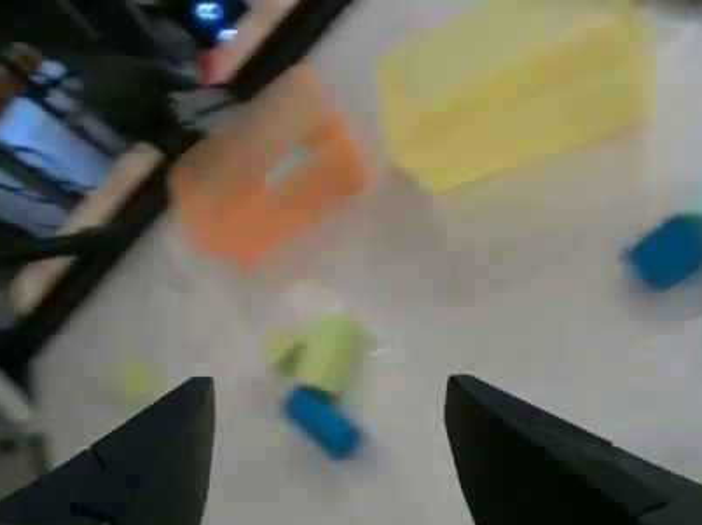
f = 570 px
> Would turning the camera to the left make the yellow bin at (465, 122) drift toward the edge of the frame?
yes
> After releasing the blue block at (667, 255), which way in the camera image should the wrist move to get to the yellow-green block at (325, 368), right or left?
left
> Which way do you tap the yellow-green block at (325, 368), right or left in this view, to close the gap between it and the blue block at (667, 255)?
right
